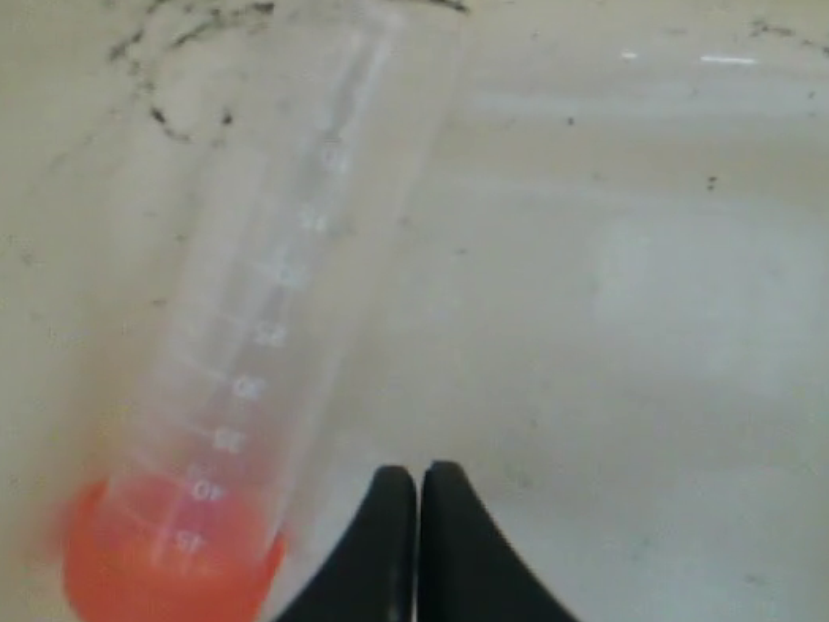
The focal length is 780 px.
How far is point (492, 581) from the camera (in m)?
0.084
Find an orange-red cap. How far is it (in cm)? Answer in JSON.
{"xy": [157, 586], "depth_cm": 11.7}
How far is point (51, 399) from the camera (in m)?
0.125
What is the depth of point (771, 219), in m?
0.124
